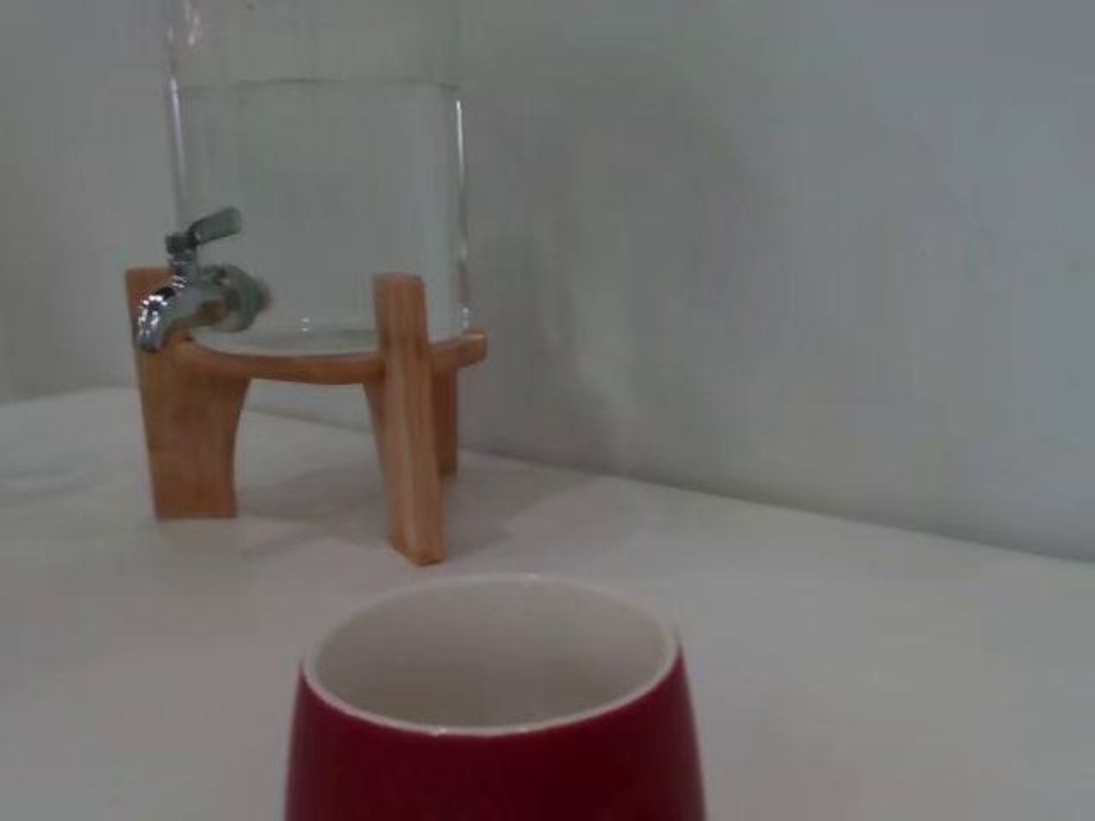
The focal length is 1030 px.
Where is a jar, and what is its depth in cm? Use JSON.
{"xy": [317, 106], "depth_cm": 49.3}
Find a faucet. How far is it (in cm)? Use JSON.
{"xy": [223, 298], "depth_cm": 50.1}
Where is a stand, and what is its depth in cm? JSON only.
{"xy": [192, 383], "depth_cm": 57.4}
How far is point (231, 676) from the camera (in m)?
0.398
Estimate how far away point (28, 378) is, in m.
1.139
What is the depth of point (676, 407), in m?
0.638
